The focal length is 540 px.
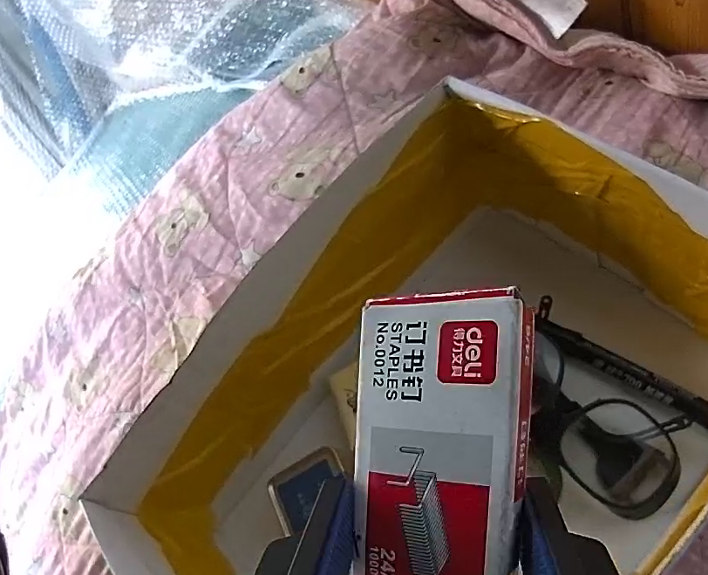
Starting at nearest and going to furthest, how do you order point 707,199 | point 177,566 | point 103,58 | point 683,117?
1. point 707,199
2. point 177,566
3. point 683,117
4. point 103,58

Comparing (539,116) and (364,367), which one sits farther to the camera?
(539,116)

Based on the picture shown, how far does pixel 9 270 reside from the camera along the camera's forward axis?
2.389ft

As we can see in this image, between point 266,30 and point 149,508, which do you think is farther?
point 266,30

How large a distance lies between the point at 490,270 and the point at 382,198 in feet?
0.302

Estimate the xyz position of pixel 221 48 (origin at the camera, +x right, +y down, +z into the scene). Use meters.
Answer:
(-0.172, -0.299, 0.612)

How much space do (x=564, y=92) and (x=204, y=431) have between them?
0.364 metres

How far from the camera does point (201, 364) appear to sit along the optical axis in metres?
0.271

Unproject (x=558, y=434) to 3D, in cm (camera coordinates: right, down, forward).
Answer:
(10.6, 7.6, 25.9)

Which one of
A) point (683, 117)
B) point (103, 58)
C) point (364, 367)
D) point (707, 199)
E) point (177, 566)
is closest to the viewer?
point (364, 367)

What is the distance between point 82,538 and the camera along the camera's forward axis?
0.390 meters

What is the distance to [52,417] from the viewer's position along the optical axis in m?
0.493

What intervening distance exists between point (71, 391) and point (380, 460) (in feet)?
1.596

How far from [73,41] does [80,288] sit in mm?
484

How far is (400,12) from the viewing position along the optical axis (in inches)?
17.89

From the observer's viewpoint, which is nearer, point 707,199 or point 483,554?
point 483,554

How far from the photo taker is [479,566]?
0.095 metres

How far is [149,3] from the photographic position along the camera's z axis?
644 millimetres

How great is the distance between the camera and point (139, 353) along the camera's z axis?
0.467m

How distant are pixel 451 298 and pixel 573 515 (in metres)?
0.207

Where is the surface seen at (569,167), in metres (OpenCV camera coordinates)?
(0.106, -0.063, 0.250)

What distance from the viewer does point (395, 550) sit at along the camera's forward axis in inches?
4.16

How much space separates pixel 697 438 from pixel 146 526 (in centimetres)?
31.8
